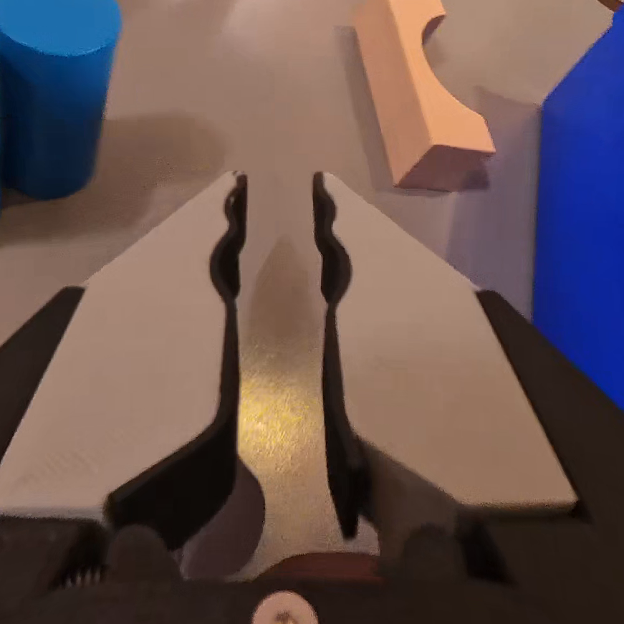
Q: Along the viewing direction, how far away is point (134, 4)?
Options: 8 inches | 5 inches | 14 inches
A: 8 inches
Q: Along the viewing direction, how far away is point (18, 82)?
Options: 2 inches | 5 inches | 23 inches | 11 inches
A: 5 inches
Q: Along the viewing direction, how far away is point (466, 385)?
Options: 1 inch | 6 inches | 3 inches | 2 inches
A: 3 inches
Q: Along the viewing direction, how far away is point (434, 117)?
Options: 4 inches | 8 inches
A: 8 inches
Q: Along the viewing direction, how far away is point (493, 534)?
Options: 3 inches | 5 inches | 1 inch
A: 3 inches
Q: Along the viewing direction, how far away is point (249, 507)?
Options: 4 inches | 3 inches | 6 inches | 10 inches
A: 6 inches
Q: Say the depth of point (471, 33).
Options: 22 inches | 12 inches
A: 12 inches
